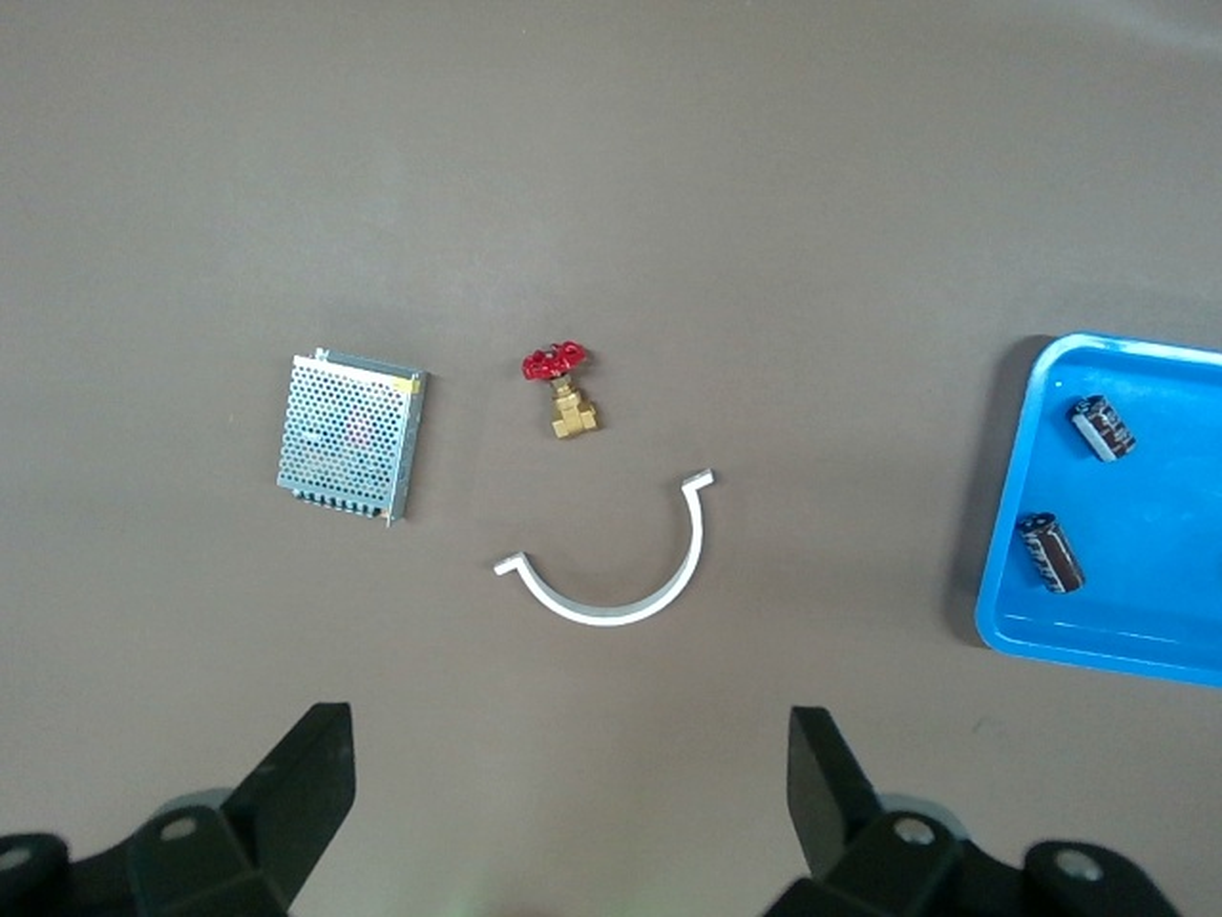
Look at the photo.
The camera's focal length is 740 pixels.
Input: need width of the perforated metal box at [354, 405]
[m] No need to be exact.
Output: The perforated metal box at [354, 405]: about 0.11 meters.
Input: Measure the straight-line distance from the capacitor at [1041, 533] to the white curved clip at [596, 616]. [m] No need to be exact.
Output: Around 0.37 meters.
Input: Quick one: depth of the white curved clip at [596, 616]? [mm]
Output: The depth is 630 millimeters.
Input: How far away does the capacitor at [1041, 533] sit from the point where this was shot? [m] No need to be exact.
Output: About 0.59 meters.
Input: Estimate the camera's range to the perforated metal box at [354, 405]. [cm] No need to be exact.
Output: 59 centimeters or so.
